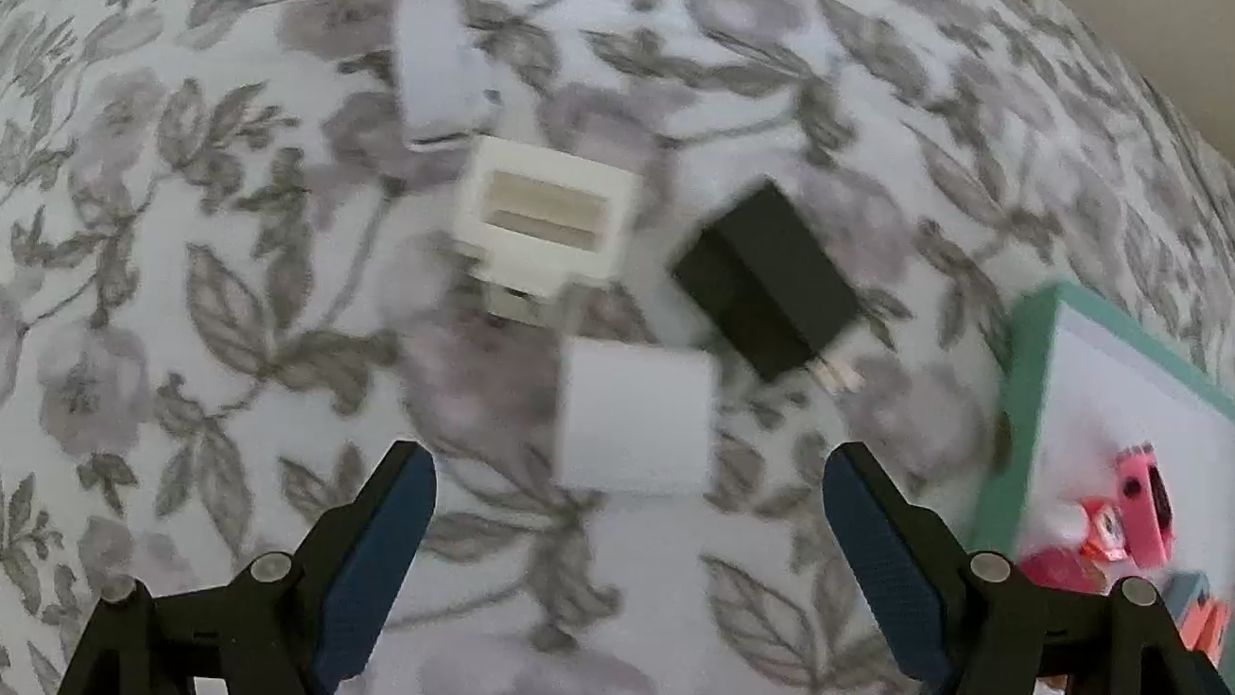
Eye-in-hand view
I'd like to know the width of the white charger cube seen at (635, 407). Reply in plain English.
For the white charger cube seen at (635, 407), the width is 4.2 centimeters.
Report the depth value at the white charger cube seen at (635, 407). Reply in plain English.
In camera coordinates, the white charger cube seen at (635, 407) has a depth of 15.3 centimeters.
